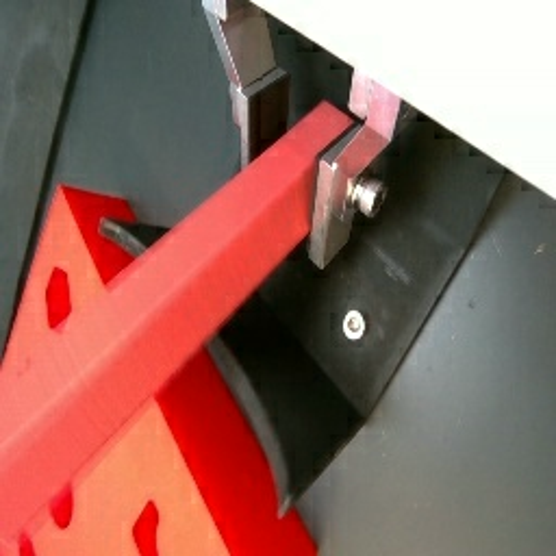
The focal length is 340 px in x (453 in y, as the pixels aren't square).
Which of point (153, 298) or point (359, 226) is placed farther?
point (359, 226)

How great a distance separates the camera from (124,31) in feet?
0.881

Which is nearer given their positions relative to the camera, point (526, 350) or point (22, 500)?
point (22, 500)

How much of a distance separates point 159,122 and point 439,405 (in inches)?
8.73

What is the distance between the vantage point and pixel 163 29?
243 mm

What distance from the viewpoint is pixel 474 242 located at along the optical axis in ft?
0.452

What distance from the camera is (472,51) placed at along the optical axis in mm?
60

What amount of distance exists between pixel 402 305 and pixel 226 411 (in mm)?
108

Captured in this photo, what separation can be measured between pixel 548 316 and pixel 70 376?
0.532 feet

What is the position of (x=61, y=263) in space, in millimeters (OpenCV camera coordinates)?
(-138, -8, 223)

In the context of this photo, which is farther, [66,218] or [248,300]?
[66,218]

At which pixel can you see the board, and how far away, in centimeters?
[155,489], 17.1 centimeters

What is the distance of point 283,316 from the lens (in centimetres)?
17.9

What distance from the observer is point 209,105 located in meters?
0.218

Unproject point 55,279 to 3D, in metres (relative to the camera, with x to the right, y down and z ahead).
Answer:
(-0.151, -0.001, 0.235)

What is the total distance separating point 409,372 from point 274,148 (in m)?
0.094

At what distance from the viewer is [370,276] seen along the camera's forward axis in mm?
154

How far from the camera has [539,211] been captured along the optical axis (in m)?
0.126
